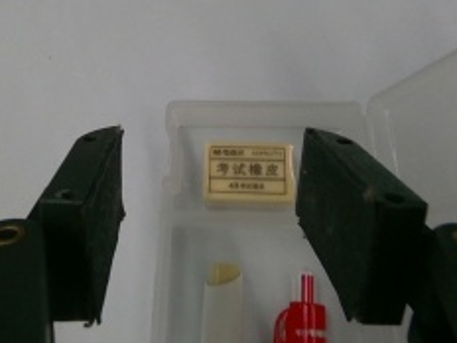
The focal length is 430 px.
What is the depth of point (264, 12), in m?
0.198
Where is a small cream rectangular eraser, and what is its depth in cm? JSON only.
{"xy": [251, 174], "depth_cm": 15.3}
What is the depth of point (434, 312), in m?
0.064
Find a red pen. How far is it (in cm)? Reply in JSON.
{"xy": [298, 326], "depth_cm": 13.6}
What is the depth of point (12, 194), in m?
0.176
